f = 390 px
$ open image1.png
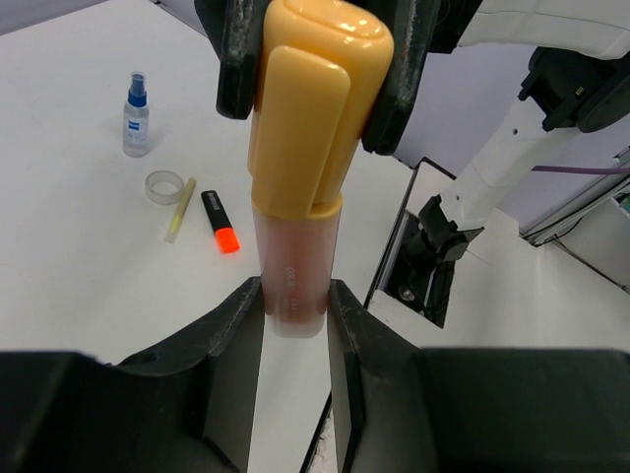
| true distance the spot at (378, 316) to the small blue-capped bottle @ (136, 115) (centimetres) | 44.3 |
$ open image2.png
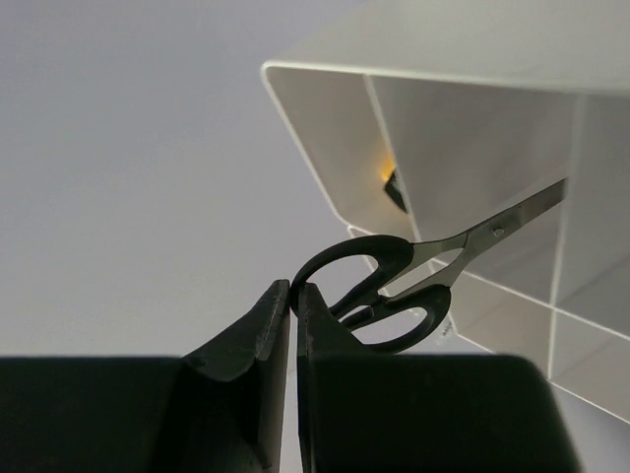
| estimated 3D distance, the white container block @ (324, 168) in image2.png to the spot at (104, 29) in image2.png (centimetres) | 18.5 |
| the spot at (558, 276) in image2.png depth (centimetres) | 12.9 |
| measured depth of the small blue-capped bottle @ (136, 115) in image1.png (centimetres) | 51.1 |
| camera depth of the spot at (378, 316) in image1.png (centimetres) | 58.1 |
